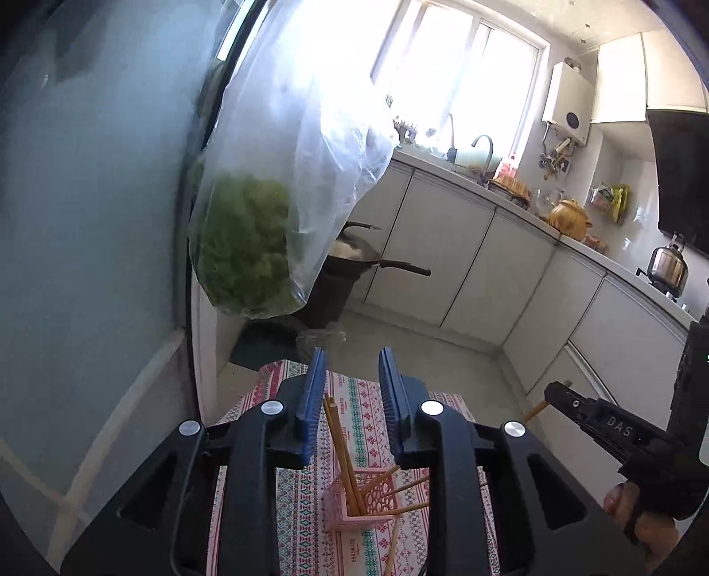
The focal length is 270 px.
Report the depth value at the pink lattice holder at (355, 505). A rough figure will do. 28 cm
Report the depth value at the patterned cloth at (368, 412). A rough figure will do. 51 cm
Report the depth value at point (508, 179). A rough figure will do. 120 cm
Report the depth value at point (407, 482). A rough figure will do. 38 cm
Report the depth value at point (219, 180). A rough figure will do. 16 cm
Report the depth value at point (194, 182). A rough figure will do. 21 cm
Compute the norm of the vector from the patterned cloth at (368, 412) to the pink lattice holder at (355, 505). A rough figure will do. 23 cm
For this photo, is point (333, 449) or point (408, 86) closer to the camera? point (333, 449)
